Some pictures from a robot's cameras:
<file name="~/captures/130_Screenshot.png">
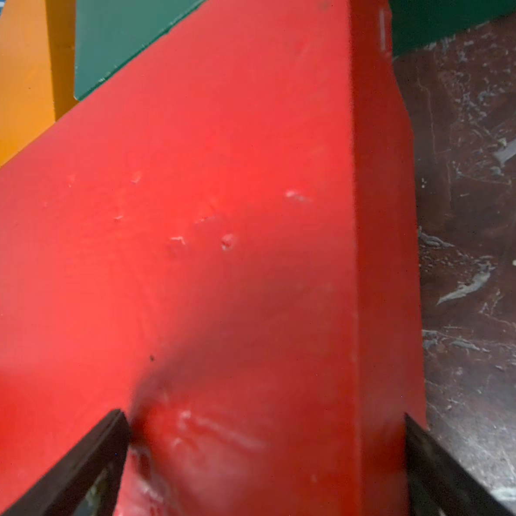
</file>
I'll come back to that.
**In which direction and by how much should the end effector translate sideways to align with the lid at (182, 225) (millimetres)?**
Left by 22 millimeters

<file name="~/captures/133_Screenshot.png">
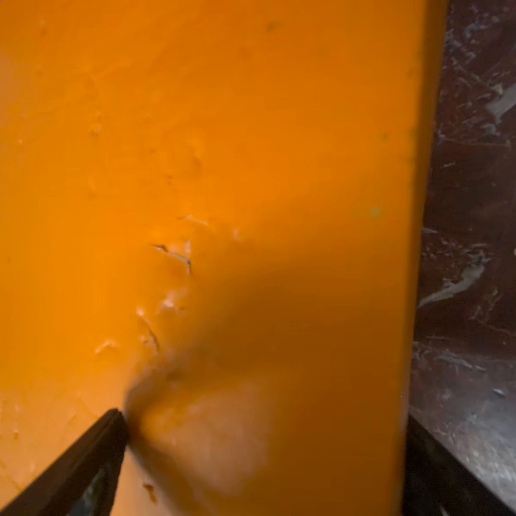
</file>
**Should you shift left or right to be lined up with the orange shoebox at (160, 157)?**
Left

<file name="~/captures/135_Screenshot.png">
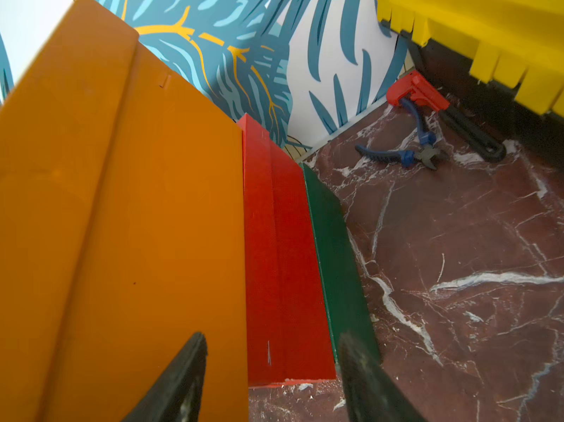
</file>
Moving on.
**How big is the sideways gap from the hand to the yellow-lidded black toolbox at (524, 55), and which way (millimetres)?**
Right by 188 millimeters

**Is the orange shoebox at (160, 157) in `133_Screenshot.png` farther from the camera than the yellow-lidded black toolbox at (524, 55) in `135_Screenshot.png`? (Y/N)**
N

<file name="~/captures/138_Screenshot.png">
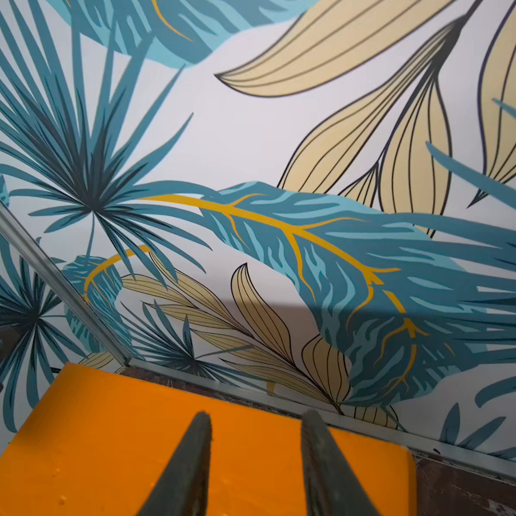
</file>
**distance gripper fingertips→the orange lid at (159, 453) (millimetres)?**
185 millimeters

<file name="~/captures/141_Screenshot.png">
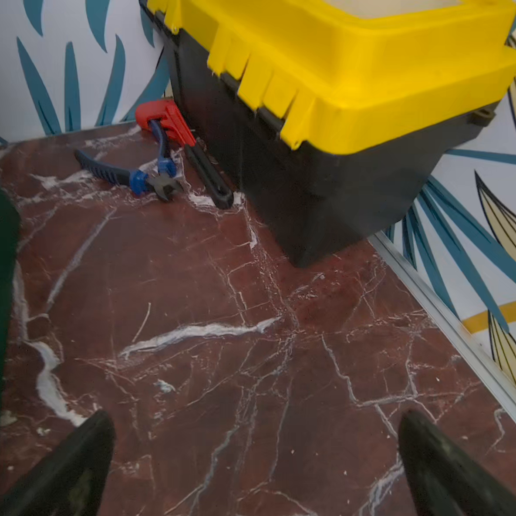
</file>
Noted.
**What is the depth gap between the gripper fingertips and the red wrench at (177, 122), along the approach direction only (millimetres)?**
374 millimeters

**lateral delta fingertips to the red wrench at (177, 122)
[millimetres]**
Left by 108 millimeters

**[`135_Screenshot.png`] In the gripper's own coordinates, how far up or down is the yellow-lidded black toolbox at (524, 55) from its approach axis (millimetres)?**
Up by 104 millimeters

